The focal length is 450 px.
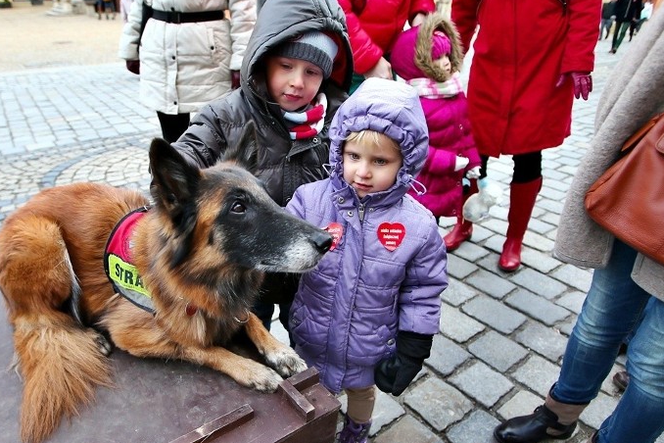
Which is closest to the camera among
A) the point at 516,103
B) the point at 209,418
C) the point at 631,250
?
the point at 209,418

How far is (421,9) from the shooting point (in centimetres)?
354

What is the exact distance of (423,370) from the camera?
2.84 metres

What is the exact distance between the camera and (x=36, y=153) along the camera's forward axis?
5.96 meters

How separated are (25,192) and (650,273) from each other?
18.1 ft

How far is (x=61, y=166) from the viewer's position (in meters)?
5.55

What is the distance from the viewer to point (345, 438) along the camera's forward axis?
225 cm

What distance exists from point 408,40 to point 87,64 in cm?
1213

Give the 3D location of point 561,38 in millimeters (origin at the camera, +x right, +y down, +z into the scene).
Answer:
(1588, -1261, 3173)

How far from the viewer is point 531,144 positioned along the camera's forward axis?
3.40 m

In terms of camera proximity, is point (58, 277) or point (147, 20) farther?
point (147, 20)

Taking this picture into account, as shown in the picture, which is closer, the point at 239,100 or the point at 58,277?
the point at 58,277

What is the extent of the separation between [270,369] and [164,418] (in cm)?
40

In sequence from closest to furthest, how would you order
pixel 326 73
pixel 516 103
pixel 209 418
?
pixel 209 418, pixel 326 73, pixel 516 103

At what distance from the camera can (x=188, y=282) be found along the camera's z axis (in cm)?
173

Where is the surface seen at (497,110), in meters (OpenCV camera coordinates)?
(1.24, -0.83, 3.43)

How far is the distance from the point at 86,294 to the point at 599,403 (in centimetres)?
283

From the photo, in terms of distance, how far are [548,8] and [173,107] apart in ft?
9.37

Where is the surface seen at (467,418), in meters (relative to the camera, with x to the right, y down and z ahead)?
(0.76, 1.11, 2.52)

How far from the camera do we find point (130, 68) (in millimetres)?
4225

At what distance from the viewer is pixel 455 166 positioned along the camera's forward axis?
317cm

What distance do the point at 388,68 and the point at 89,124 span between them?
19.0ft

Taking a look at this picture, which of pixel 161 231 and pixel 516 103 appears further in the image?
pixel 516 103
